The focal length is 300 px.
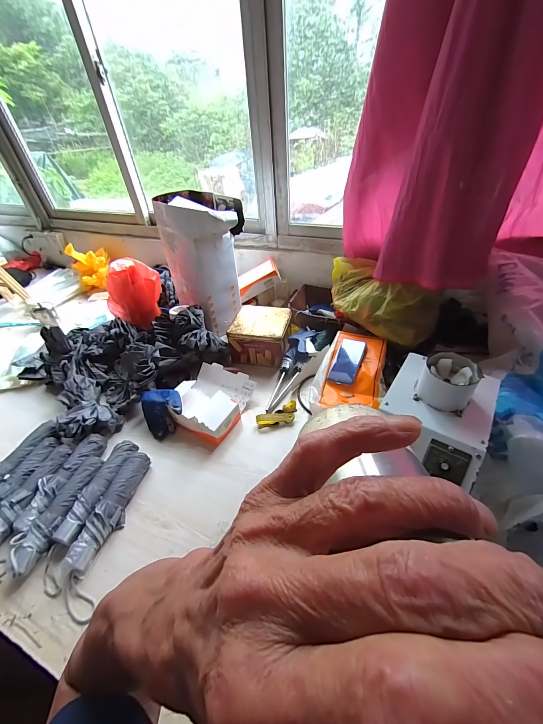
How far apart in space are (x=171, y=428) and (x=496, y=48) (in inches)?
42.81

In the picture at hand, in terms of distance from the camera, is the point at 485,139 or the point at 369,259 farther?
the point at 369,259

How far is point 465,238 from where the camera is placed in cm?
76.1

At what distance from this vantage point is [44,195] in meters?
1.541

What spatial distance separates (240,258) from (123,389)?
2.422 ft

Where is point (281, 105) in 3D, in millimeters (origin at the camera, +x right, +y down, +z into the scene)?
(32, -799, 918)

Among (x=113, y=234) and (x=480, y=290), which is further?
(x=113, y=234)

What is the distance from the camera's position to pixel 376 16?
745 mm

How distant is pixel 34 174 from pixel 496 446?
7.038ft

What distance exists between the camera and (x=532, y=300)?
2.429 feet

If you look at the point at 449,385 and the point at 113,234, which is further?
the point at 113,234

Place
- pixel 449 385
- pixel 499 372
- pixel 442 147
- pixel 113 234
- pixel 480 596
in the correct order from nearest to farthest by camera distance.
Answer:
pixel 480 596, pixel 449 385, pixel 442 147, pixel 499 372, pixel 113 234

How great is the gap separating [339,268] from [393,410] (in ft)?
2.135

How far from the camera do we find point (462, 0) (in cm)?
56.1

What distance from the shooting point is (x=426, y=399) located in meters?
0.531

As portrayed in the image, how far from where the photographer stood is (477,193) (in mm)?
703

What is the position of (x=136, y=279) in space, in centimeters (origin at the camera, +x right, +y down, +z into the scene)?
(-47.6, -29.3, 104.3)

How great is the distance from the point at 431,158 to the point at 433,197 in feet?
0.270

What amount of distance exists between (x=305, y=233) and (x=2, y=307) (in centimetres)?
148.4

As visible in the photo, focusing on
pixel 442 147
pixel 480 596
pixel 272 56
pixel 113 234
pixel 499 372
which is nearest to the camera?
pixel 480 596

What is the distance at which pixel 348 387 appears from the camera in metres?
0.833

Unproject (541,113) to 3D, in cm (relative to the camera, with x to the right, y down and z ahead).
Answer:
(57.1, -52.6, 62.6)

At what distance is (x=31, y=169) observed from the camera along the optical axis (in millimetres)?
1463
